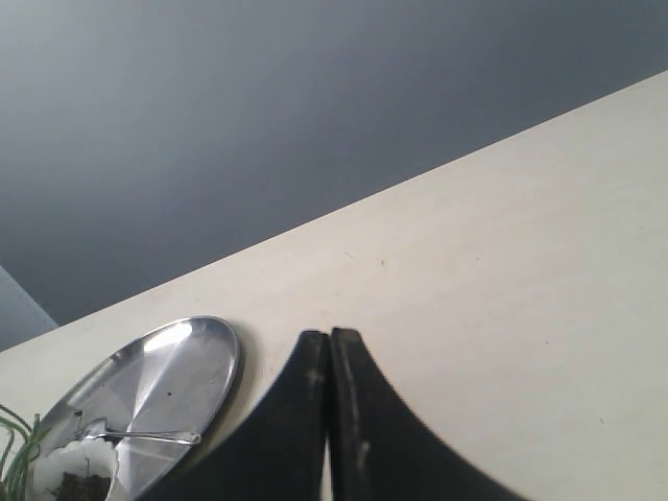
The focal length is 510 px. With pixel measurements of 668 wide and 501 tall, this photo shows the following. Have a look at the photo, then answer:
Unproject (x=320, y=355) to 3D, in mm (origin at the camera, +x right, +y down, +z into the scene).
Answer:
(-2, 25, 100)

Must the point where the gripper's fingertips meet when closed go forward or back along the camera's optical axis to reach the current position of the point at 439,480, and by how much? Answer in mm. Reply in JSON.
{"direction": "back", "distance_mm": 57}

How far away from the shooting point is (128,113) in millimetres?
941

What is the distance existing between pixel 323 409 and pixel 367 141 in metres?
0.917

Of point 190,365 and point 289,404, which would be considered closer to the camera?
point 289,404

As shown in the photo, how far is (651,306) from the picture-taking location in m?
0.346

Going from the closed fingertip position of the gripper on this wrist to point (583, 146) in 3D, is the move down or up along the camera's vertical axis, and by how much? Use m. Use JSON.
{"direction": "up", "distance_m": 0.120}

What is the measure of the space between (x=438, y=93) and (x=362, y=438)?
0.920 m

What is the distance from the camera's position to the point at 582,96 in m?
0.935

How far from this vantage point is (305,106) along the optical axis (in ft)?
3.087

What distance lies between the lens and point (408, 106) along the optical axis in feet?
3.094

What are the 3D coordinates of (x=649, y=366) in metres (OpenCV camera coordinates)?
(0.190, 0.082, 0.311)

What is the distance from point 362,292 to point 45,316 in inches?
38.55

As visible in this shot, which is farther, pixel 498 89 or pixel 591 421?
pixel 498 89

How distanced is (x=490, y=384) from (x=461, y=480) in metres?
0.313

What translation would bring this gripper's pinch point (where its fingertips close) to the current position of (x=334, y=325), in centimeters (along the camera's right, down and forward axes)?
(0.2, 6.0, 37.0)

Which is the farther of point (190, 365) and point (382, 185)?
point (382, 185)

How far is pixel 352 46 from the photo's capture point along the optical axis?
88.8cm

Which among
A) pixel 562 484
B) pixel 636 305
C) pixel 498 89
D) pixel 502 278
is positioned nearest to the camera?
pixel 562 484

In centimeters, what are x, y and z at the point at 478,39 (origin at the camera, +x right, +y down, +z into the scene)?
(24.9, -32.4, 88.4)

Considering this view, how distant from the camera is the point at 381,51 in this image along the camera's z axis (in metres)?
0.893

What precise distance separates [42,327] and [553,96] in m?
1.209

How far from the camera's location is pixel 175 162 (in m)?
0.993

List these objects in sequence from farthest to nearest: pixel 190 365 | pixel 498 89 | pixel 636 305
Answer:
1. pixel 498 89
2. pixel 190 365
3. pixel 636 305

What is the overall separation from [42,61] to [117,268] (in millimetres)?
444

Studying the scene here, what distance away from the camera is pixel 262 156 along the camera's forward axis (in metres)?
0.991

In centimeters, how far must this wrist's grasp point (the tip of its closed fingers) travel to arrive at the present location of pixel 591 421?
24.7
